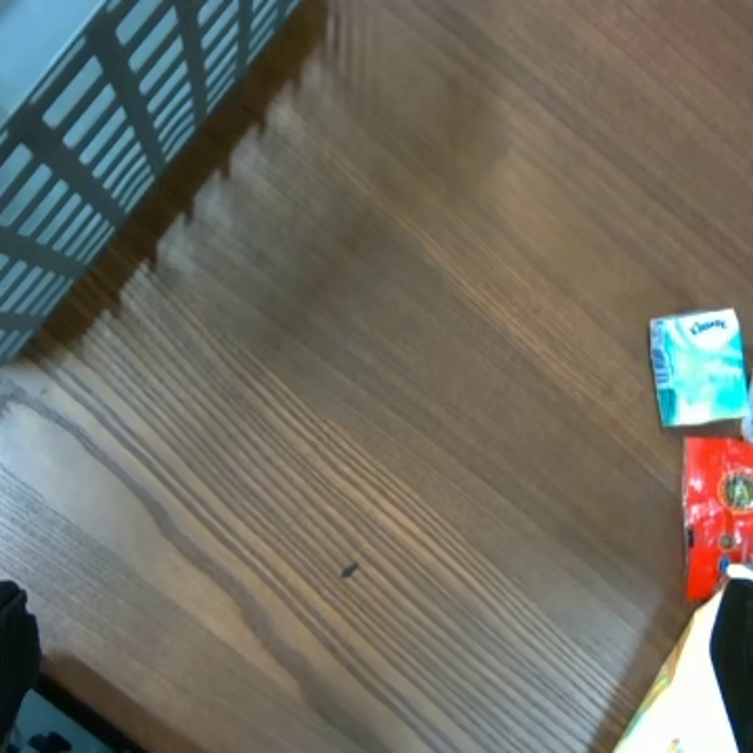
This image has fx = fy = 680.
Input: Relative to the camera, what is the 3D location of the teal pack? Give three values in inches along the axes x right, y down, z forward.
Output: [8.2, -0.7, 17.2]
